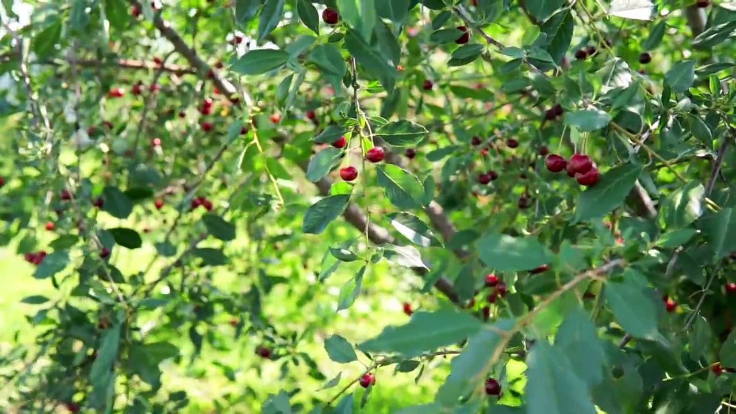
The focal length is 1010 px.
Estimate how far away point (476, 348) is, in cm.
61.2
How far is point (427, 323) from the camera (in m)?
0.623
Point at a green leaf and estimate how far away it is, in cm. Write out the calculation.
Position in the image: (424, 333)
Endpoints: (359, 348), (478, 320)
Size in the image = sqrt((478 - 359)^2 + (348 - 320)^2) = 122 px
True size: about 7.5 cm
Distance from the camera = focal length * true size / size in the image = 1010 * 7.5 / 122 = 62.1 cm
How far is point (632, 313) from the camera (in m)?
0.670
